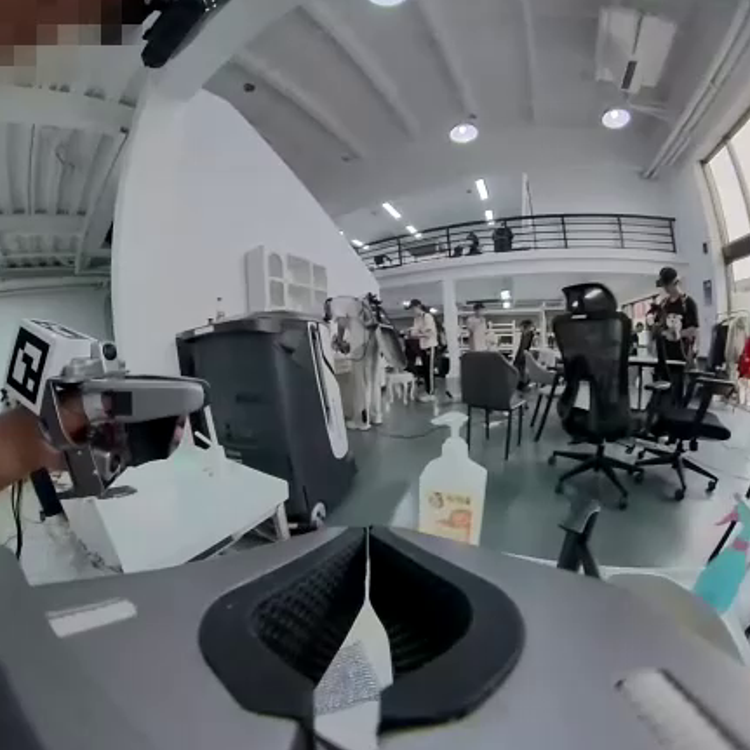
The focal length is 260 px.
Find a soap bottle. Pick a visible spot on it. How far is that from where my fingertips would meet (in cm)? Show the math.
Where the fingertips would meet: pixel (352, 517), depth ~ 10.7 cm
Soap bottle: pixel (451, 482), depth ~ 36.5 cm
Forward = object depth - fingertip depth = 36.5 - 10.7 = 25.8 cm
Right of the fingertips ~ 12.9 cm
Down from the fingertips ~ 7.8 cm
Total distance = sqrt(forward**2 + right**2 + down**2) = sqrt(25.8**2 + 12.9**2 + 7.8**2) = 29.9 cm
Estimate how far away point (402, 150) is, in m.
4.47
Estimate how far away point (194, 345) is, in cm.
110.9
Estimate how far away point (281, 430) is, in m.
1.09
